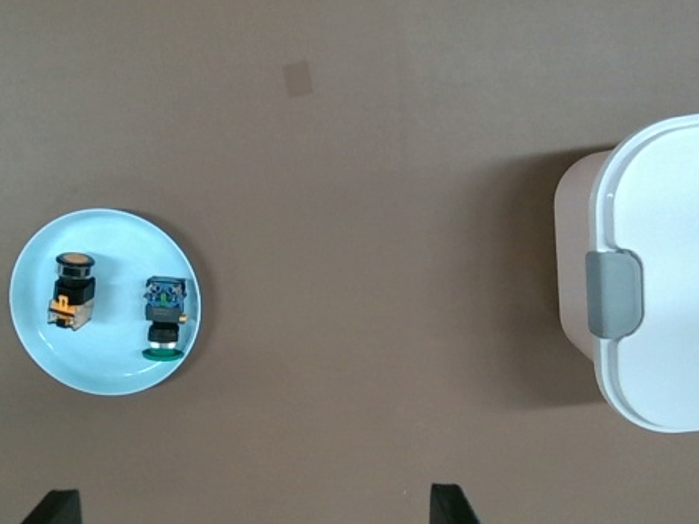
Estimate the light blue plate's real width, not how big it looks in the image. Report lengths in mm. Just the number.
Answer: 184
